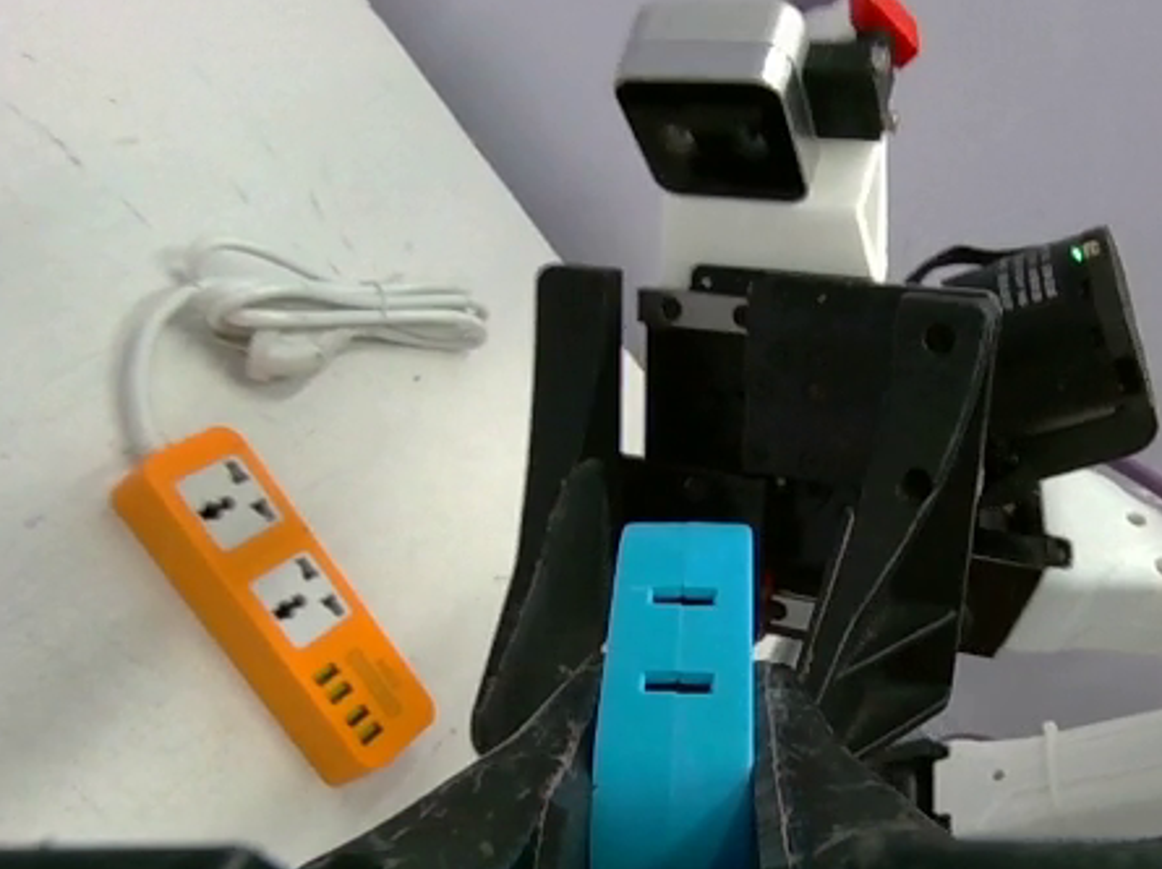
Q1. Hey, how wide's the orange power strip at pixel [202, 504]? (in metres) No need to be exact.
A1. I'd estimate 0.06m.

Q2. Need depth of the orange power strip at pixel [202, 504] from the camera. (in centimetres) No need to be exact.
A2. Estimated at 41cm.

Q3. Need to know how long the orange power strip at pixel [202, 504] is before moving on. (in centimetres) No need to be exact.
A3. I'd put the orange power strip at pixel [202, 504] at 16cm.

